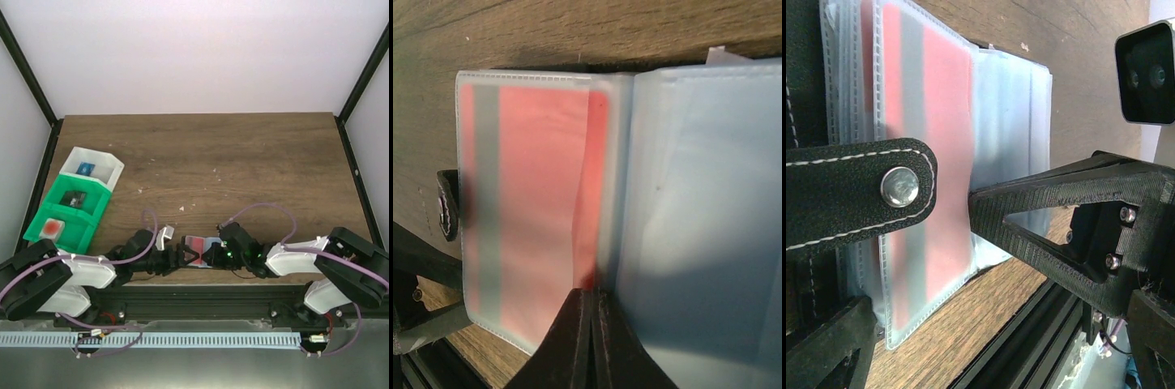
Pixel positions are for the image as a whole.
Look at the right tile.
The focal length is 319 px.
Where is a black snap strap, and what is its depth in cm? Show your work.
Pixel: (826, 199)
Endpoints: (833, 146), (843, 243)
Size in pixels = sqrt((843 - 833)**2 + (243 - 146)**2) = 98 px
True size ~ 2.1 cm
Depth = focal length * true size / size in pixels = 319 * 2.1 / 98 = 6.8 cm
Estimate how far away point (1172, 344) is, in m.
0.071
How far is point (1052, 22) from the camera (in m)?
0.205
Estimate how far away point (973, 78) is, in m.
0.124
